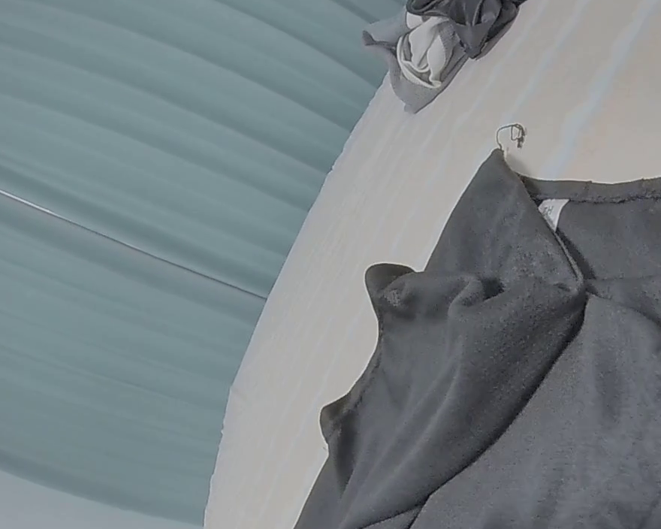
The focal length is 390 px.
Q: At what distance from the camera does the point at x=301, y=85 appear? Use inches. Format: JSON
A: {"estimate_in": 61.6}
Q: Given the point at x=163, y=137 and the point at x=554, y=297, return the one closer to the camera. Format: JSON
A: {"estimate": "point at x=554, y=297"}
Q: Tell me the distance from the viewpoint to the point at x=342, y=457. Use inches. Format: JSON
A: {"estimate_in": 8.5}
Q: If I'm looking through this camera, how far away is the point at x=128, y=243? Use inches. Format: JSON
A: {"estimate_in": 66.9}
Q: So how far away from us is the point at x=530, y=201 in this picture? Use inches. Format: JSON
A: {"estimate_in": 6.3}
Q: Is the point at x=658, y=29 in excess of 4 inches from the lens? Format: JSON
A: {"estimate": true}
